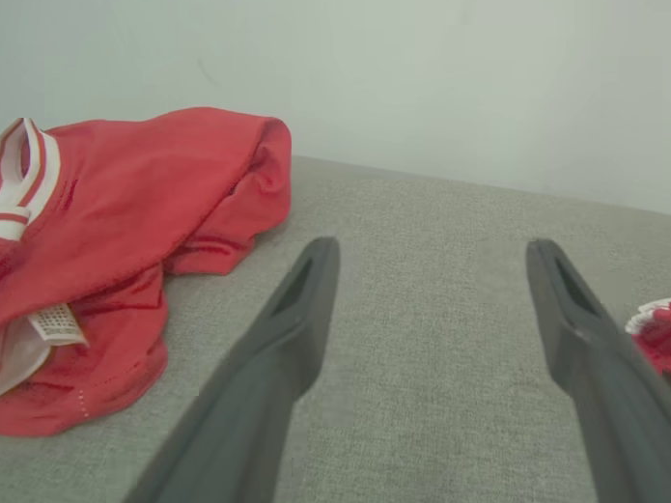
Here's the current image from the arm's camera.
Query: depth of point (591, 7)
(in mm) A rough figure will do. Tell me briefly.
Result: In camera coordinates, point (591, 7) has a depth of 474 mm.
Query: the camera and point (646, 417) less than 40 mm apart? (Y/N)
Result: N
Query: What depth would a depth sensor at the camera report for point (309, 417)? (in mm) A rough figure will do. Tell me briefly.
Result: In camera coordinates, point (309, 417) has a depth of 215 mm.
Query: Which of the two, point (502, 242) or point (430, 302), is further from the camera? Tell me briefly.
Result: As for point (502, 242) and point (430, 302), the farther away is point (502, 242).
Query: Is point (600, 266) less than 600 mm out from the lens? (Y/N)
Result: Y
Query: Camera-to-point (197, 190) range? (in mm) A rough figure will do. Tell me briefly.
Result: Point (197, 190) lies at roughly 301 mm from the camera.
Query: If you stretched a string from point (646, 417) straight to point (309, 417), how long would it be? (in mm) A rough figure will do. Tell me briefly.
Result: The distance from point (646, 417) to point (309, 417) is 172 mm.
